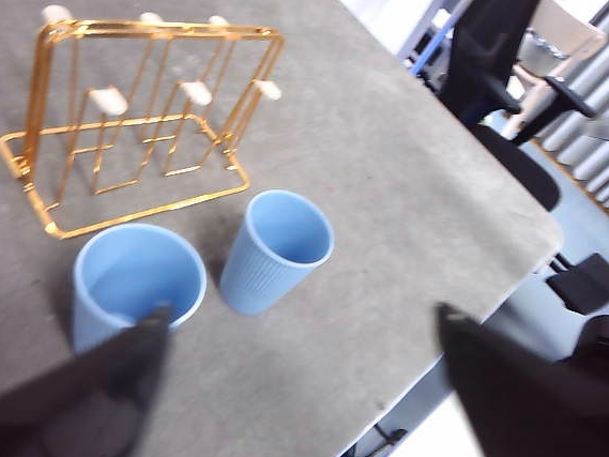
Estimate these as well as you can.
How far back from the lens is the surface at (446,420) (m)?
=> 0.52 m
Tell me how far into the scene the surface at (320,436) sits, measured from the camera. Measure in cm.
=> 43 cm
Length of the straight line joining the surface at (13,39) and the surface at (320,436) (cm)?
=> 54 cm
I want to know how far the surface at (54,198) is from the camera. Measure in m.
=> 0.46 m
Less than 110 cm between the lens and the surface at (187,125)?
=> yes
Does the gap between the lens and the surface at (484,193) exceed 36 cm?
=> yes
